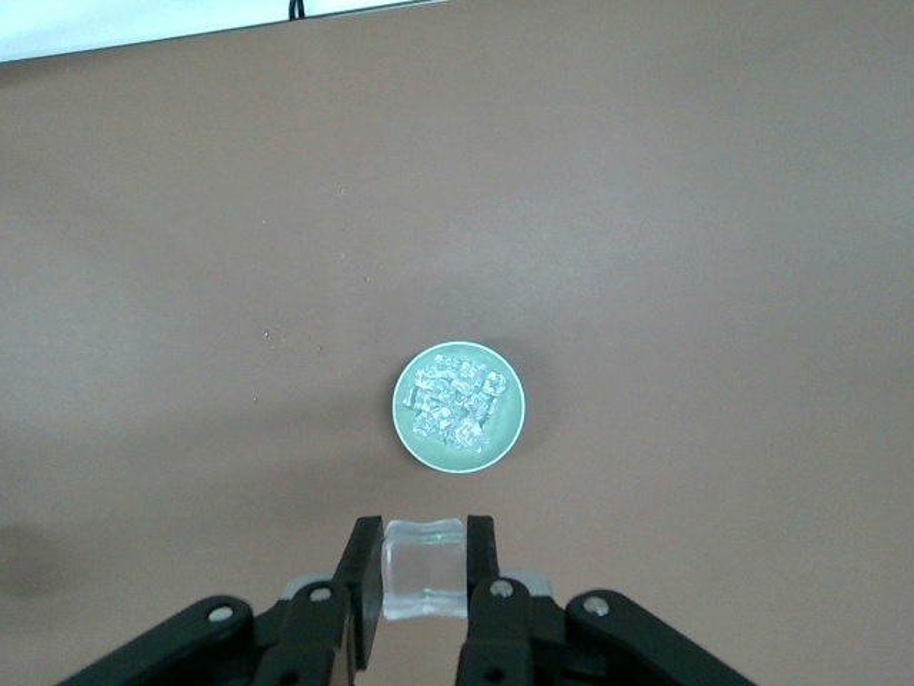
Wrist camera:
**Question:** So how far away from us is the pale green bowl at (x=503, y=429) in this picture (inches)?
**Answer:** Approximately 23.0 inches.

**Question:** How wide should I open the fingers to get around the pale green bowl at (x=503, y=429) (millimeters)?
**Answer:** I'd say 137 millimeters.

